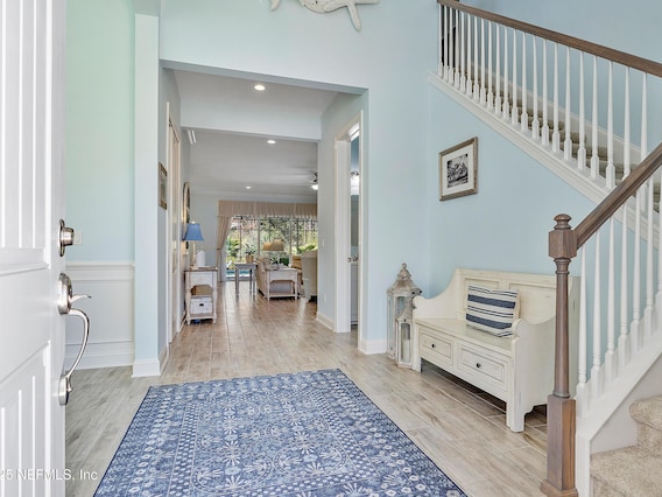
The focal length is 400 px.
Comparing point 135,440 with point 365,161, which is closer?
point 135,440

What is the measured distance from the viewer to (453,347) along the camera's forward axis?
2.70 meters

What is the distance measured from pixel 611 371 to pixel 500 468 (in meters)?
0.65

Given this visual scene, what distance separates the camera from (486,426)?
219cm

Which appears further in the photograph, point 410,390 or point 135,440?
point 410,390

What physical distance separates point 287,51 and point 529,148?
222cm

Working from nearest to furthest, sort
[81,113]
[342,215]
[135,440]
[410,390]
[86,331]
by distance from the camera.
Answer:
[86,331], [135,440], [410,390], [81,113], [342,215]

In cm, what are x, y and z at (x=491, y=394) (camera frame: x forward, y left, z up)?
(254, -104, -95)

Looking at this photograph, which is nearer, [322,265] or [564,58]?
[564,58]

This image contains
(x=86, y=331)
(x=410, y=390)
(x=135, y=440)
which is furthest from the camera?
(x=410, y=390)

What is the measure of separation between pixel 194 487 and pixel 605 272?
2.36m

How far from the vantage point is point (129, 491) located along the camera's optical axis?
1.65 metres

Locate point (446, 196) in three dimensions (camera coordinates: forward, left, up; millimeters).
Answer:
(3615, -1068, 476)

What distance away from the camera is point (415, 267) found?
390 cm

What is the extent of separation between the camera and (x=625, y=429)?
1.59m

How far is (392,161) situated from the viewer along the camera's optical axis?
386cm

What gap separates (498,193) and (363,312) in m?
1.67

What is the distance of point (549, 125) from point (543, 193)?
2.95 ft

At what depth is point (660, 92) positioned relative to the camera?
2.80 metres

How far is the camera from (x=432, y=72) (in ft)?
12.8

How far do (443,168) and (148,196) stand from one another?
8.33 feet

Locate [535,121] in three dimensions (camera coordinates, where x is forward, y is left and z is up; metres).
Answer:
(2.66, -1.40, 0.86)

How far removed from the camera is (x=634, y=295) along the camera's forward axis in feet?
5.49
